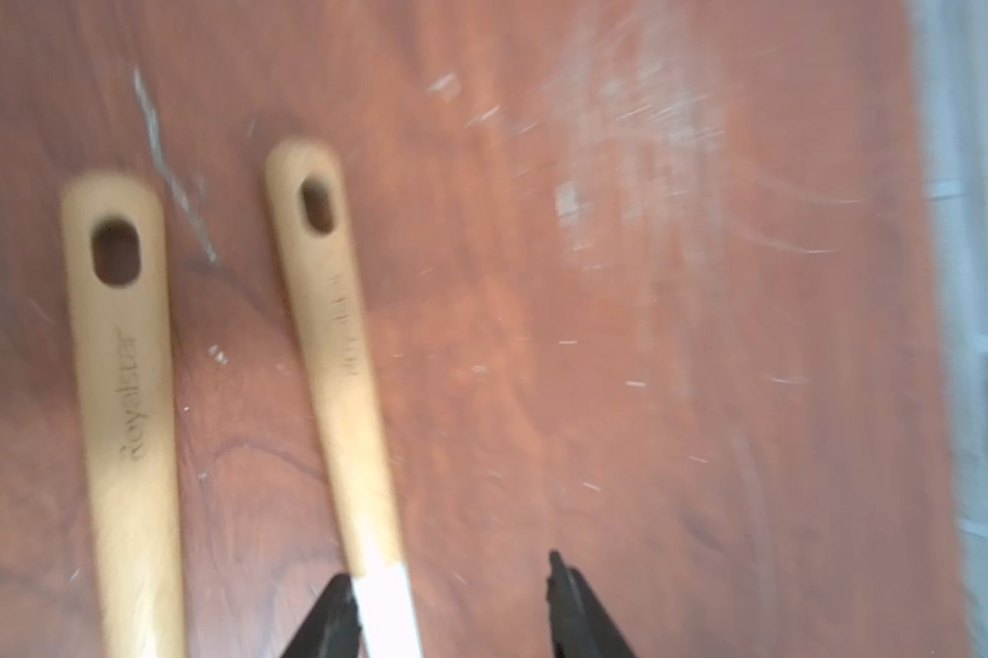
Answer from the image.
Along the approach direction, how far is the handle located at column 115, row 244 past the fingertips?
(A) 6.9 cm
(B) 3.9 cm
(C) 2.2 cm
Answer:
(A)
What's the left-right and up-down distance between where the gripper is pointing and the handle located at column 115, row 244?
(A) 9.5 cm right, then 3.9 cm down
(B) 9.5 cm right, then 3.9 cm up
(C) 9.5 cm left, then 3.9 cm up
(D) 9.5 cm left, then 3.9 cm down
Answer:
(C)
